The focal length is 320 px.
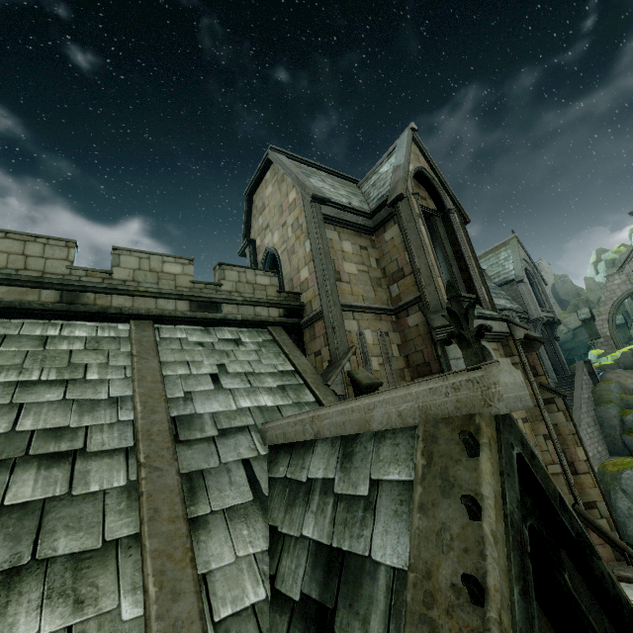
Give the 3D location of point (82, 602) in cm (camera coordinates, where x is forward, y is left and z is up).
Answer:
(354, 262, -321)

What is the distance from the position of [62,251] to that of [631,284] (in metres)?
43.5

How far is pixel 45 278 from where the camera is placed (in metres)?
7.79

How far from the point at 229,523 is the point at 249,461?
1.21 m

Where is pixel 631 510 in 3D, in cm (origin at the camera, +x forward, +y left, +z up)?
(1689, -1681, -1037)

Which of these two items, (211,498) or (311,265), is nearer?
(211,498)

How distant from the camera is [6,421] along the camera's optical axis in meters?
5.14

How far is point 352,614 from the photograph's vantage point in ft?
9.85

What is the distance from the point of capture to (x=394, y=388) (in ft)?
12.4

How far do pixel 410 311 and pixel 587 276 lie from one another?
59241mm

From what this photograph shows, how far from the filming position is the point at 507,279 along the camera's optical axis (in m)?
31.6

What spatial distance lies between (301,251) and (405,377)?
6065 mm

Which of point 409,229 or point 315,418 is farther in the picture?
point 409,229

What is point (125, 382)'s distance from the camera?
6.72m

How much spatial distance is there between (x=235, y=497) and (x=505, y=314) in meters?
28.8

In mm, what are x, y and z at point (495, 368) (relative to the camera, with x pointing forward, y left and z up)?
(2826, -1594, -464)

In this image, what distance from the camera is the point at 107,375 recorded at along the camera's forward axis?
6746mm

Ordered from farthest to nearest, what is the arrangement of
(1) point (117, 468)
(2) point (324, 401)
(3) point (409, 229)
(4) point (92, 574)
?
(3) point (409, 229) → (2) point (324, 401) → (1) point (117, 468) → (4) point (92, 574)

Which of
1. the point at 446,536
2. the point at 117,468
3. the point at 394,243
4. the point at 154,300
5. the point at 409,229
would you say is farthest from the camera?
the point at 394,243

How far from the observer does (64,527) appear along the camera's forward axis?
4.12 metres

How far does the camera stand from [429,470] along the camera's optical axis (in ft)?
9.63

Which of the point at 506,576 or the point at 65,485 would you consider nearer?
the point at 506,576

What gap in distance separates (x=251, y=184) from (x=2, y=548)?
15.6 metres
